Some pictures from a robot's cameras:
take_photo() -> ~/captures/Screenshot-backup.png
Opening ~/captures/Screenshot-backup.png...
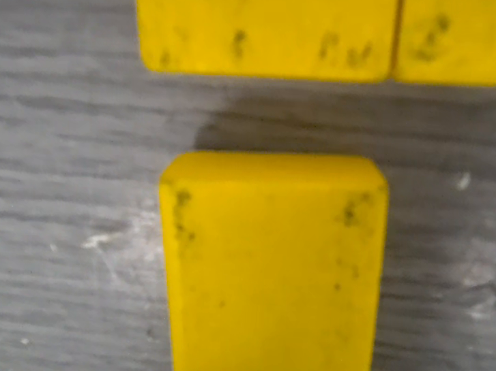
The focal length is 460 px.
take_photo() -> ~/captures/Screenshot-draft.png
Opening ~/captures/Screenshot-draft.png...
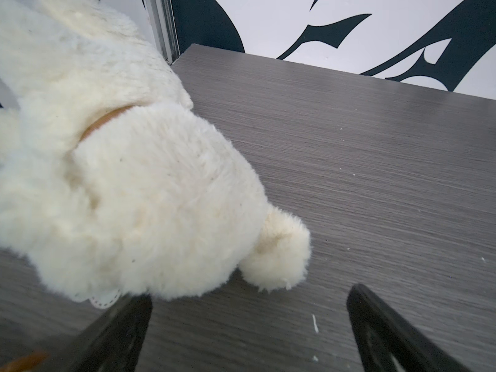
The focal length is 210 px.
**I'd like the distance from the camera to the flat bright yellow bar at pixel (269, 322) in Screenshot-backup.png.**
2.4 in.

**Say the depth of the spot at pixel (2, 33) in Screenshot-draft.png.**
4.4 in.

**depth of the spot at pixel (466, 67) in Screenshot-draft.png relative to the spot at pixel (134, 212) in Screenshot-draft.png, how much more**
10.7 in.

